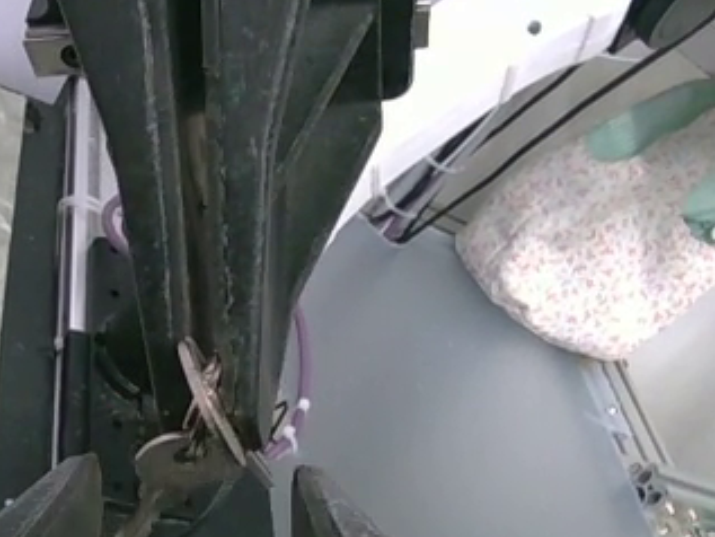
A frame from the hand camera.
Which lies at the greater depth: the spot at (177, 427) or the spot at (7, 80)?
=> the spot at (7, 80)
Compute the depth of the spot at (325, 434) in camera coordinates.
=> 0.571 meters
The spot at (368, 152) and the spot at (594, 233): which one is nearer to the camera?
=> the spot at (368, 152)
